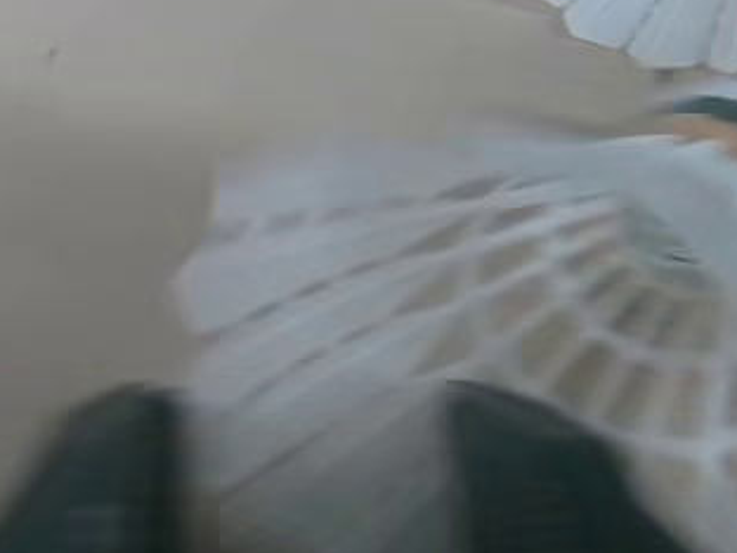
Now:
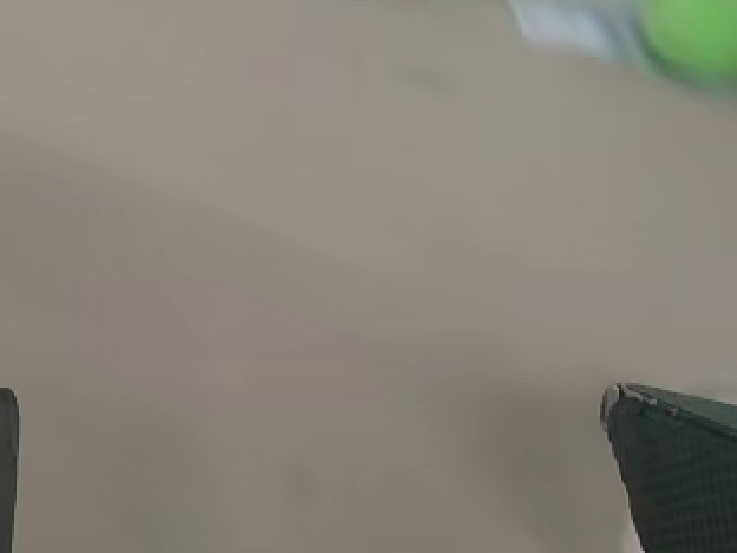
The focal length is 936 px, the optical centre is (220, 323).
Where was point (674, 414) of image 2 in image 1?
on the gripper
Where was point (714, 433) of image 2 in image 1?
on the gripper
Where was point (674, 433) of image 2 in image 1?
on the gripper
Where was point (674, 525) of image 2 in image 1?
on the gripper
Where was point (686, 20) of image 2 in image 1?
out of view
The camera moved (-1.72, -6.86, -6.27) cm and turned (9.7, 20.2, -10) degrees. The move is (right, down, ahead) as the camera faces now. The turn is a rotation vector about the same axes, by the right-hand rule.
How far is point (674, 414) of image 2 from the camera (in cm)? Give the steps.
In image 1: it moves with the camera, so can't triangulate
Depth ≈ 9.0 cm
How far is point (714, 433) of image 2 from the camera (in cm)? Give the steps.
In image 1: it moves with the camera, so can't triangulate
Depth ≈ 8.2 cm
